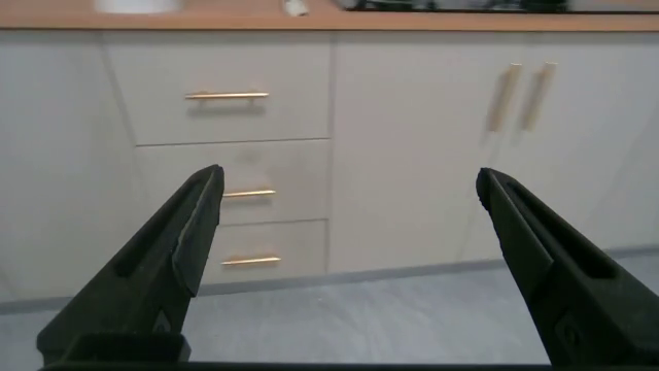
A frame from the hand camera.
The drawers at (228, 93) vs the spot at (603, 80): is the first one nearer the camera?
yes
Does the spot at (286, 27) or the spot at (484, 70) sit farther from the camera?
the spot at (484, 70)
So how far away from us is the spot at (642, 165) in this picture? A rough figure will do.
34 inches
